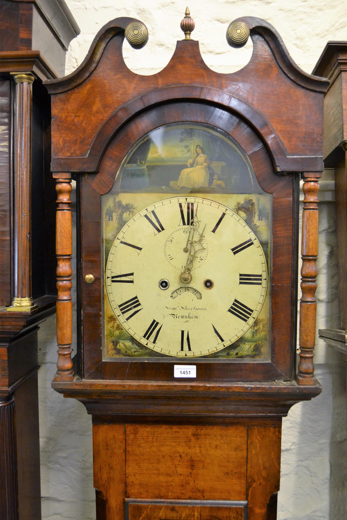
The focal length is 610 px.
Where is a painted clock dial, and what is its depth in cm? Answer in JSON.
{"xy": [186, 277], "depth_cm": 117.0}
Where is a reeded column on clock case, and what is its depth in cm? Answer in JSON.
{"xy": [22, 191], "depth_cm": 123.1}
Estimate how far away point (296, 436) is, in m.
1.511
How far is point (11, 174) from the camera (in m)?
1.243
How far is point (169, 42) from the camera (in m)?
1.477
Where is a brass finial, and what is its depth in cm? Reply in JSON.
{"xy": [187, 25], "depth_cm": 115.3}
